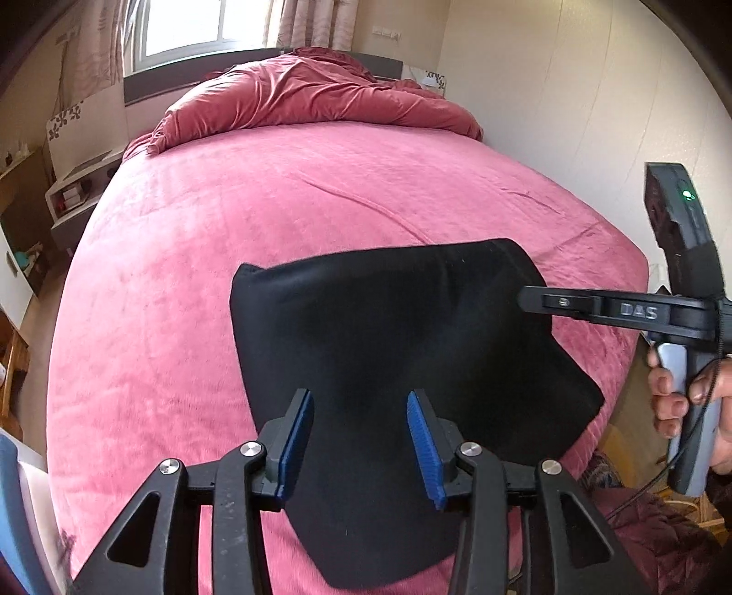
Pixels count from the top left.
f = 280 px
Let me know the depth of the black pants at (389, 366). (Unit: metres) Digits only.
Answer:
0.181
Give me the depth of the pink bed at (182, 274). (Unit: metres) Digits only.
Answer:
0.291
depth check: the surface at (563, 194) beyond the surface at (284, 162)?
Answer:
yep
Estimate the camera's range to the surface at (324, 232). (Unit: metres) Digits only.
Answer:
0.366
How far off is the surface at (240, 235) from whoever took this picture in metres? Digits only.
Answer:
0.346
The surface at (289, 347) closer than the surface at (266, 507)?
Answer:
nope
